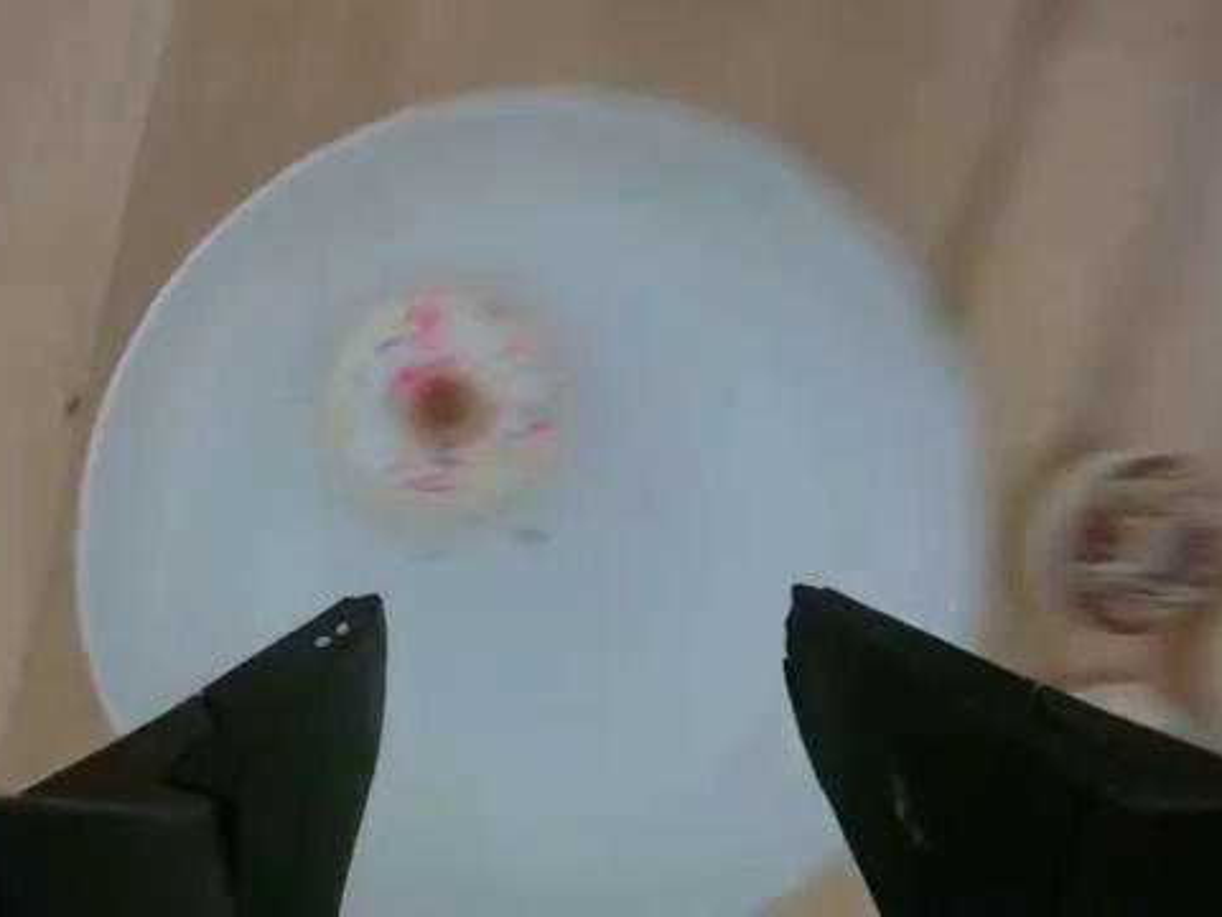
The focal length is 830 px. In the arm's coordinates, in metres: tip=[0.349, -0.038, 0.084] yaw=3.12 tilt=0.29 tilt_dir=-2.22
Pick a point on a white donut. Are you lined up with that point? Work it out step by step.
White donut: at (439, 403)
Where the gripper would land: (485, 508)
Offset right in the image ≈ -0.011 m
Offset up in the image ≈ 0.025 m
Image right, in the arm's axes = (cos(yaw), sin(yaw)) = (cos(3.12), sin(3.12)) = (-1.000, 0.022)
Image up, in the arm's axes = (-sin(yaw), cos(yaw)) = (-0.022, -1.000)
Move = offset right · image right + offset up · image up = -0.011 · (-1.000, 0.022) + 0.025 · (-0.022, -1.000) = (0.010, -0.025) m
Target = tip + move = (0.349, -0.038) + (0.010, -0.025) = (0.359, -0.063) m
Distance to move = √(0.010² + (-0.025)²) = 0.027 m
Lined up (within 0.02 m)? 0.027 ≥ 0.02, so no
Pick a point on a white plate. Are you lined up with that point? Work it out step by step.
White plate: at (752, 383)
Where the gripper would land: (485, 508)
Offset right in the image ≈ 0.062 m
Offset up in the image ≈ 0.029 m
Image right, in the arm's axes = (cos(yaw), sin(yaw)) = (cos(3.12), sin(3.12)) = (-1.000, 0.022)
Image up, in the arm's axes = (-sin(yaw), cos(yaw)) = (-0.022, -1.000)
Move = offset right · image right + offset up · image up = 0.062 · (-1.000, 0.022) + 0.029 · (-0.022, -1.000) = (-0.063, -0.028) m
Target = tip + move = (0.349, -0.038) + (-0.063, -0.028) = (0.286, -0.066) m
Distance to move = √((-0.063)² + (-0.028)²) = 0.069 m
Lined up (within 0.02 m)? 0.069 ≥ 0.02, so no
